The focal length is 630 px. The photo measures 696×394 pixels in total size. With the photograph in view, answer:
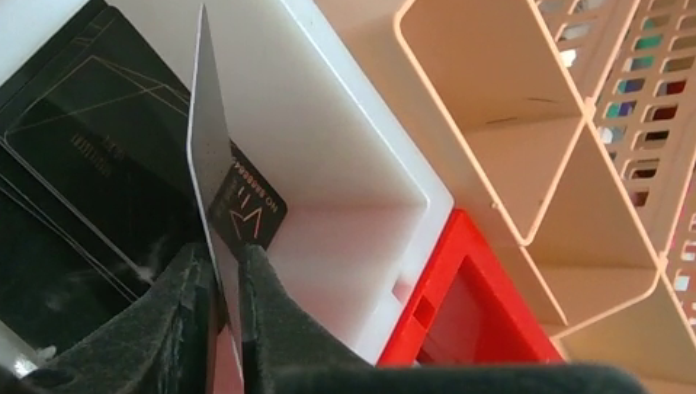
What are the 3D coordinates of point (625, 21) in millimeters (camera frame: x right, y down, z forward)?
(106, -68, 259)

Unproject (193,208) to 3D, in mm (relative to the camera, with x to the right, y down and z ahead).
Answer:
(-47, 4, 186)

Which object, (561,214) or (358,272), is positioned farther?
(561,214)

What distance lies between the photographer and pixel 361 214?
0.194 metres

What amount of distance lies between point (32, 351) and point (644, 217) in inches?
9.87

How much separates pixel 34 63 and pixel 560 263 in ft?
0.752

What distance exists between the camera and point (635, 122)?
1.132ft

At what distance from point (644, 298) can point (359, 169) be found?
5.76 inches

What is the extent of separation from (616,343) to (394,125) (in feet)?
0.666

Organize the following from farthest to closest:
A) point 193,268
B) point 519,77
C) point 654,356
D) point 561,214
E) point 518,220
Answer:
point 654,356 > point 561,214 > point 519,77 > point 518,220 > point 193,268

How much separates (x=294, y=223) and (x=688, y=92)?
23.4 centimetres

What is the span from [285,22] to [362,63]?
0.028 meters

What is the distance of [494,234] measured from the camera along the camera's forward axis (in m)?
0.198

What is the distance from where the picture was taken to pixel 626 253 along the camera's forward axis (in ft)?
0.879

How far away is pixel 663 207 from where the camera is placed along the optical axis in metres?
0.291

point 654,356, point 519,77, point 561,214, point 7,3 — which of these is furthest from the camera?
point 654,356

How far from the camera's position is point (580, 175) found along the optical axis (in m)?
0.250

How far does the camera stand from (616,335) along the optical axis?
0.313 metres

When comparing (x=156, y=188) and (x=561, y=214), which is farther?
(x=561, y=214)

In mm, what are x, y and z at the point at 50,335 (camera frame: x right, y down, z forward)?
(-81, 38, 161)

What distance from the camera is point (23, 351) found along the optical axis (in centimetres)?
16.9

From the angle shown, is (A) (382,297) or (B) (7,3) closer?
(B) (7,3)

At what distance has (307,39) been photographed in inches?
5.98
